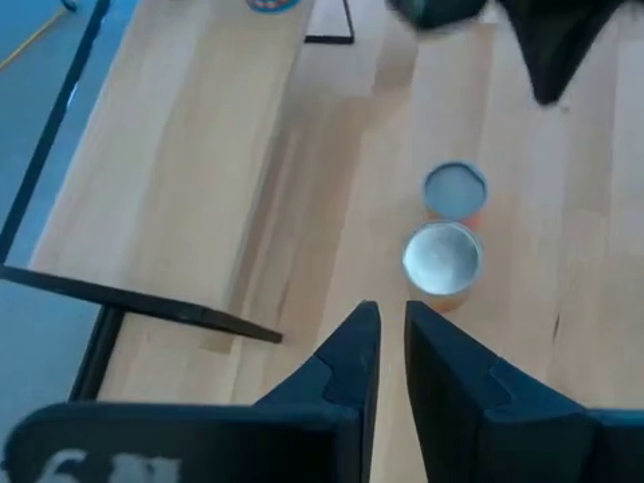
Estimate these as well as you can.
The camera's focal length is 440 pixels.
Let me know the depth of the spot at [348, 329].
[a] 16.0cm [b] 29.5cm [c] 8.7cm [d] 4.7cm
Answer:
c
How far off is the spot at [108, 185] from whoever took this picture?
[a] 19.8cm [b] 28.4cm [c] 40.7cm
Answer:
c
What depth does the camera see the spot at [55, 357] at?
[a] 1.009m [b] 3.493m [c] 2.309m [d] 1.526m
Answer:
d
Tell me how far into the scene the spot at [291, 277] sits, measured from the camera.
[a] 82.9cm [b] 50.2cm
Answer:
b
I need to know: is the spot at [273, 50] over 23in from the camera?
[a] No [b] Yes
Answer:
a
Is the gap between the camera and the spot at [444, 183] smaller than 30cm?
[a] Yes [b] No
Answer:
b
